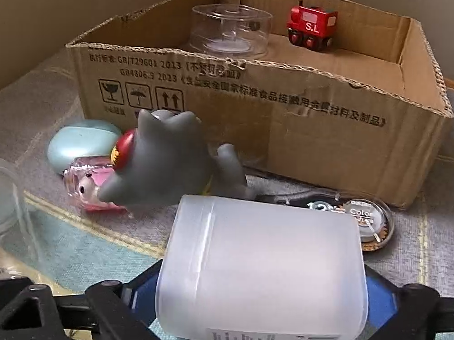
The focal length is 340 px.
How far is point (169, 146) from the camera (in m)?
0.142
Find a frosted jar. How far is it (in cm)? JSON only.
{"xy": [262, 268], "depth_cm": 12.1}
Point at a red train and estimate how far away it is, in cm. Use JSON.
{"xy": [312, 24], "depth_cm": 32.9}
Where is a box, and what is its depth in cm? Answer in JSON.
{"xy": [276, 105], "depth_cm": 17.8}
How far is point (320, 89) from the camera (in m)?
0.164
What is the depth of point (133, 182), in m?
0.143
